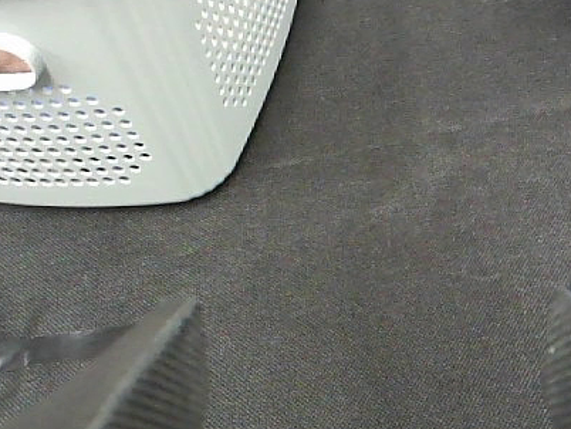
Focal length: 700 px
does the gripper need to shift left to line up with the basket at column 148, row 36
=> Yep
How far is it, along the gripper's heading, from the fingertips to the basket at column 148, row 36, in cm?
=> 24.1
